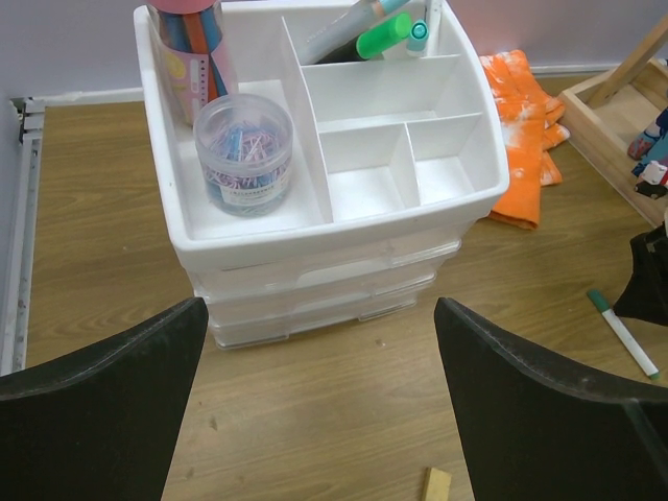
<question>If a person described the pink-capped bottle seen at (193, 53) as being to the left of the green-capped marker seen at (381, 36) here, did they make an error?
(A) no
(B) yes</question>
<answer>A</answer>
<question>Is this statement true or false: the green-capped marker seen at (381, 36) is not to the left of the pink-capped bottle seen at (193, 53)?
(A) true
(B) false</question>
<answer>A</answer>
